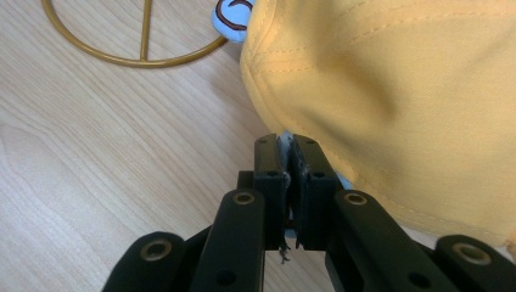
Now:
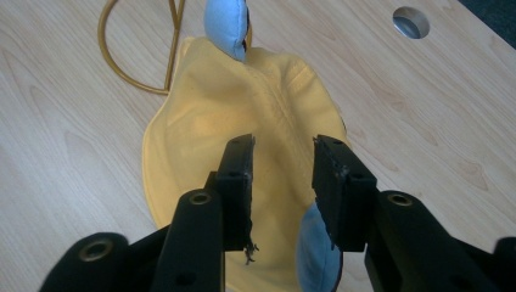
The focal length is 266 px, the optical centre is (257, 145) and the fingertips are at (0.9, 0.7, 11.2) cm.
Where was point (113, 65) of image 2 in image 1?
[66, 33]
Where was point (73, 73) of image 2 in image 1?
[7, 45]
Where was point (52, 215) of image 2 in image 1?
out of view
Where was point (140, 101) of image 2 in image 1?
[108, 77]
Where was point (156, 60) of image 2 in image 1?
[125, 25]
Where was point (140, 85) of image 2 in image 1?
[106, 56]
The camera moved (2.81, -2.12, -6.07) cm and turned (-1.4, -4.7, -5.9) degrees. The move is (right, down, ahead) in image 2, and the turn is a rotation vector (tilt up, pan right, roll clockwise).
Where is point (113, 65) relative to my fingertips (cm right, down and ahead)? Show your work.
Same point in image 1: (66, 33)
Lens distortion: small
With the camera's turn undone = (66, 33) rotated by (1.4, 4.7, 5.9) degrees = (107, 14)
Disparity in y = 14 - 65 = -51 px
Pixels from centre = 14 - 145 = -131 px
Depth = (focal length * move down - pixels from centre * move ahead) / disparity = (266 * (-2.12) - (-131) * (-6.07)) / (-51) = (-563.92 - 795.17) / (-51) = -1359.09 / (-51) = 26.6 cm
Right of the camera ~ -14.5 cm
Down from the camera ~ -8.2 cm
Offset = (right, down, depth) - fingertips = (-14.5, -8.2, 26.6) - (0.9, 0.7, 11.2) = (-15.4, -8.9, 15.4) cm
Between the fingers? no
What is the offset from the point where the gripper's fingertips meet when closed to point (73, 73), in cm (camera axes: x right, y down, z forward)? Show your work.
Same point in image 1: (7, 45)
Lens distortion: small
With the camera's turn undone = (7, 45) rotated by (1.4, 4.7, 5.9) degrees = (54, 22)
Disparity in y = 22 - 73 = -51 px
Pixels from centre = 22 - 145 = -123 px
Depth = (focal length * move down - pixels from centre * move ahead) / disparity = (266 * (-2.12) - (-123) * (-6.07)) / (-51) = (-563.92 - 746.61) / (-51) = -1310.53 / (-51) = 25.7 cm
Right of the camera ~ -18.0 cm
Down from the camera ~ -7.1 cm
Offset = (right, down, depth) - fingertips = (-18.0, -7.1, 25.7) - (0.9, 0.7, 11.2) = (-18.9, -7.8, 14.5) cm
Between the fingers? no
